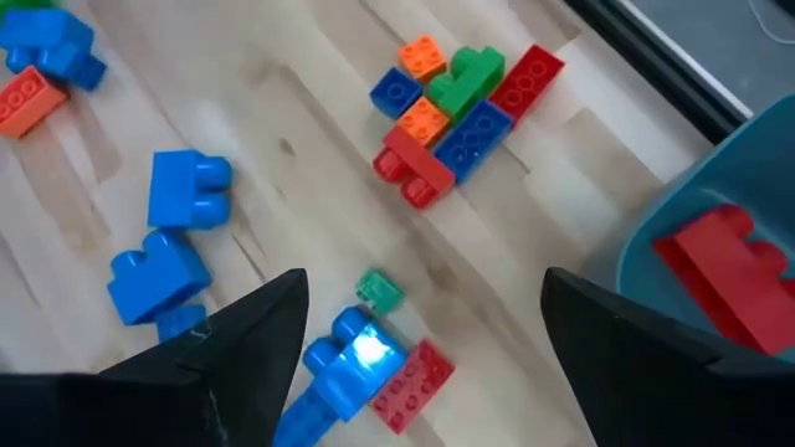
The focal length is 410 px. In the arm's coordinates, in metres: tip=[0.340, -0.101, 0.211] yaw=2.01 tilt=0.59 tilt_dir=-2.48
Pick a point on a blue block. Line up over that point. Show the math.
Blue block: at (191, 175)
Where the gripper would land: (449, 301)
Offset right in the picture ~ -0.207 m
Offset up in the picture ~ 0.100 m
Picture right, in the arm's axes = (cos(yaw), sin(yaw)) = (cos(2.01), sin(2.01)) = (-0.425, 0.905)
Picture up, in the arm's axes = (-sin(yaw), cos(yaw)) = (-0.905, -0.425)
Move = offset right * picture right + offset up * picture up = -0.207 * (-0.425, 0.905) + 0.100 * (-0.905, -0.425) = (-0.003, -0.230) m
Target = tip + move = (0.340, -0.101) + (-0.003, -0.230) = (0.337, -0.331) m
Distance to move = sqrt((-0.003)**2 + (-0.230)**2) = 0.230 m
Lined up before the move (within 0.02 m)? 0.230 >= 0.02, so no
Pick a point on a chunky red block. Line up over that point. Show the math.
Chunky red block: at (727, 268)
Where the gripper would land: (449, 301)
Offset right in the picture ~ 0.189 m
Offset up in the picture ~ 0.021 m
Picture right, in the arm's axes = (cos(yaw), sin(yaw)) = (cos(2.01), sin(2.01)) = (-0.425, 0.905)
Picture up, in the arm's axes = (-sin(yaw), cos(yaw)) = (-0.905, -0.425)
Move = offset right * picture right + offset up * picture up = 0.189 * (-0.425, 0.905) + 0.021 * (-0.905, -0.425) = (-0.099, 0.162) m
Target = tip + move = (0.340, -0.101) + (-0.099, 0.162) = (0.241, 0.061) m
Distance to move = sqrt((-0.099)**2 + 0.162**2) = 0.190 m
Lined up before the move (within 0.02 m)? 0.190 >= 0.02, so no
